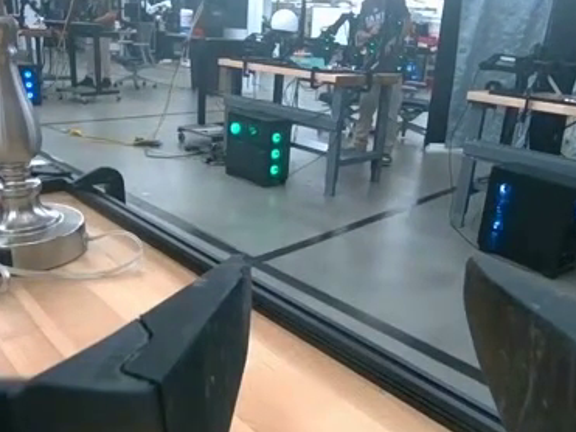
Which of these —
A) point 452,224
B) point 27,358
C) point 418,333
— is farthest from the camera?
point 452,224

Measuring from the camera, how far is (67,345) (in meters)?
0.405

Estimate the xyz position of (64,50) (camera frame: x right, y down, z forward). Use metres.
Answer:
(-2.330, -1.729, 5.274)

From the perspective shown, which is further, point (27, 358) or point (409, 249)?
point (409, 249)

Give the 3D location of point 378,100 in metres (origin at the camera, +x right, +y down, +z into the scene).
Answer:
(0.757, -0.970, 4.165)

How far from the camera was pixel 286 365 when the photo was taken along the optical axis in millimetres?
394

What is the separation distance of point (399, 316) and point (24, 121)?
6.183 feet

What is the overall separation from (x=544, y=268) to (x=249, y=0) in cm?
352.7

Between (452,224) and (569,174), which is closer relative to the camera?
(569,174)

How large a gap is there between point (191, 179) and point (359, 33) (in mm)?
1666

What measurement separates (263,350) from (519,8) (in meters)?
3.894

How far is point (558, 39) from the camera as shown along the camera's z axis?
9.831 ft

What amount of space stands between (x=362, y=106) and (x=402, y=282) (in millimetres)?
2136

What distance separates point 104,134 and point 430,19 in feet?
10.361

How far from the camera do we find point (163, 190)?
363.1cm

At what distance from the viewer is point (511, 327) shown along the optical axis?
0.080 meters

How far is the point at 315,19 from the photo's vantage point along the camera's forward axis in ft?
13.869

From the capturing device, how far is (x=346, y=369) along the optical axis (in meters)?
0.393

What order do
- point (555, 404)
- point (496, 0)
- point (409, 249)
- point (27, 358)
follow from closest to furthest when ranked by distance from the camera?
point (555, 404)
point (27, 358)
point (409, 249)
point (496, 0)

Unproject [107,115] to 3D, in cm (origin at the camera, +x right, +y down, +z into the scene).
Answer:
(-175.4, -98.1, 494.3)

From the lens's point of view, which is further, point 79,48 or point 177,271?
point 79,48

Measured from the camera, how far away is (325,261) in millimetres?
2648

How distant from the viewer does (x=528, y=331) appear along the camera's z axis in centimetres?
7.5
